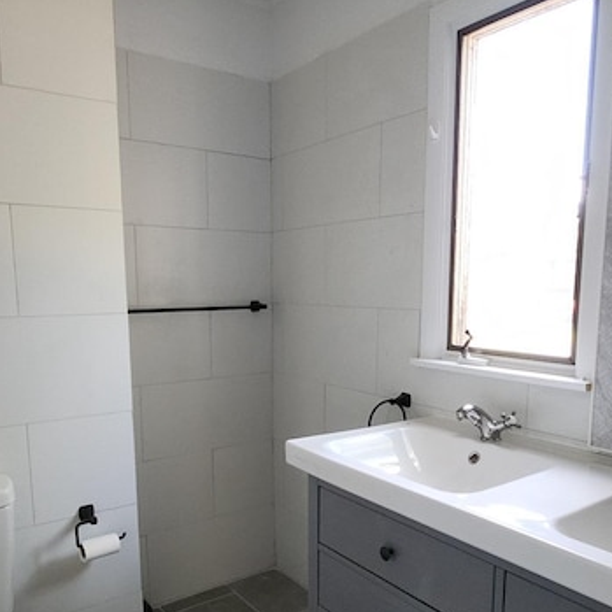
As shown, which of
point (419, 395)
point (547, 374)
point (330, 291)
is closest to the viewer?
point (547, 374)

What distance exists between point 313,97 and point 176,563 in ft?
6.30

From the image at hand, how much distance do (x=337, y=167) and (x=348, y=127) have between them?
0.14 metres

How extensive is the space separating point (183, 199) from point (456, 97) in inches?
41.8

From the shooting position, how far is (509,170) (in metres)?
1.75

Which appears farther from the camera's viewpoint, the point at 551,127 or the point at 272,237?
the point at 272,237

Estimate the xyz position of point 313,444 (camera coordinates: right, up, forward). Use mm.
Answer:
(17, -367, 1500)

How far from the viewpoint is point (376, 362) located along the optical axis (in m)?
2.03

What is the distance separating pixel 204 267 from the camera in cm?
237

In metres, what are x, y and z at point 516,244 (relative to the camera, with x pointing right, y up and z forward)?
(0.61, 0.17, 1.73)

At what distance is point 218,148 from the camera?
2.40 meters

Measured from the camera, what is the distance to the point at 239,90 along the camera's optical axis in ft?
8.08

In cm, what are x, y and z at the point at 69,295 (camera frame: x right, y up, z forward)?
(-69, 2, 172)

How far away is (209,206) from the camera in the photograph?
93.7 inches

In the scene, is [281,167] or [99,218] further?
[281,167]

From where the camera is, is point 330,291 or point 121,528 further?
point 330,291

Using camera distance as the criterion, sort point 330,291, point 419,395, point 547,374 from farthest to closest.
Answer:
point 330,291 > point 419,395 > point 547,374

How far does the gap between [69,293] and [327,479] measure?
933mm

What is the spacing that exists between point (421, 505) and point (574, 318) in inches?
28.2

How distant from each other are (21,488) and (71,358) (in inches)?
15.7

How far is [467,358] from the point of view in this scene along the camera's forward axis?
175 cm

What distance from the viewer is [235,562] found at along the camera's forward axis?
2.47 meters

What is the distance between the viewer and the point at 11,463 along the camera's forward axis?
5.35 feet
